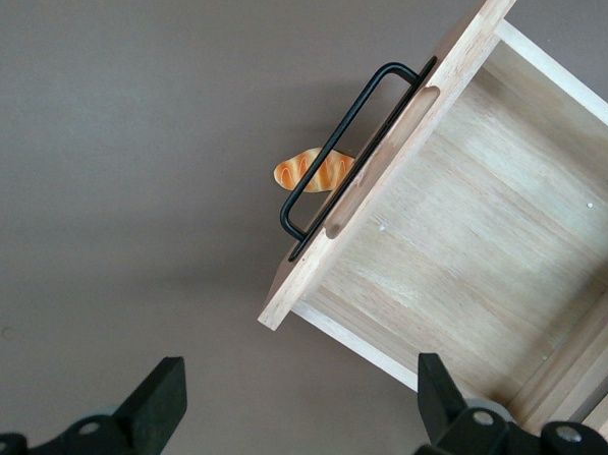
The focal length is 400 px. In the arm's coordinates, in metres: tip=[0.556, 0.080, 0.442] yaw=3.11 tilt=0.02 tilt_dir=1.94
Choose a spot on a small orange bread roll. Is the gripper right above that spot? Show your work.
Small orange bread roll: at (288, 172)
Going straight down, the gripper lands at: (309, 254)
Error right in the picture ≈ -0.040 m
Error up in the picture ≈ 0.039 m
Picture right, in the arm's axes = (cos(yaw), sin(yaw)) = (cos(3.11), sin(3.11)) = (-1.000, 0.032)
Picture up, in the arm's axes = (-sin(yaw), cos(yaw)) = (-0.032, -1.000)
Move = error right * picture right + error up * picture up = -0.040 * (-1.000, 0.032) + 0.039 * (-0.032, -1.000) = (0.039, -0.040) m
Target = tip + move = (0.556, 0.080) + (0.039, -0.040) = (0.595, 0.040) m
Distance to move = sqrt(0.039^2 + (-0.040)^2) = 0.056 m
Lined up (within 0.02 m)? 0.056 >= 0.02, so no
